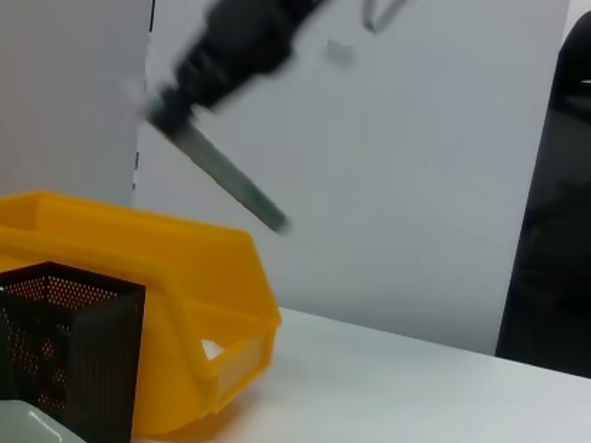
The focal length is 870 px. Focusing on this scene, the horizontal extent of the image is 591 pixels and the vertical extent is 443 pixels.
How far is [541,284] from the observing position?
2.259 meters

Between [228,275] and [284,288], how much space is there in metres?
0.287

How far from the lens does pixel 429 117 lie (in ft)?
2.811

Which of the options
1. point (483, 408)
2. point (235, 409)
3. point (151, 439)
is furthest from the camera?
point (483, 408)

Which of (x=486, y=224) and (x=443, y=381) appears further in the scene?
(x=486, y=224)

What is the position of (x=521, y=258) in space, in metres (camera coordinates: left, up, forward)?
(-0.575, -0.096, 2.277)

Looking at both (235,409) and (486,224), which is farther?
(486,224)

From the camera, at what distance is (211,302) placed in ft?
2.092

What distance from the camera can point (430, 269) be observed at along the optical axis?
0.879m

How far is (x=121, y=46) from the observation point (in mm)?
843

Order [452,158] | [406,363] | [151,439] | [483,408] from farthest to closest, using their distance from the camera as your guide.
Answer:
[452,158] → [406,363] → [483,408] → [151,439]

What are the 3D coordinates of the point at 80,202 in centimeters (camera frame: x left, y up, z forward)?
(16.6, 1.5, 66.1)

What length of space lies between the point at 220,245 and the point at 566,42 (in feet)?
6.087

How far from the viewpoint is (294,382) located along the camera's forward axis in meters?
0.679

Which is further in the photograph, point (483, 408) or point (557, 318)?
point (557, 318)

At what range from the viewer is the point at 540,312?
7.338 ft

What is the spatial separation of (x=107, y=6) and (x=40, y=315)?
0.450 metres

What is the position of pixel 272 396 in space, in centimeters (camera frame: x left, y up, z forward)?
(1.7, -13.1, 64.2)

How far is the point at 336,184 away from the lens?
884mm

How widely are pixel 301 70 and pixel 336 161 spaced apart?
0.097 meters

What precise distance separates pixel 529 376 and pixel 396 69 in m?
0.312

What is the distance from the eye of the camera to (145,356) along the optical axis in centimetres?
51.6

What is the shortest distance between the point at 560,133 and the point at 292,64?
154.6 cm
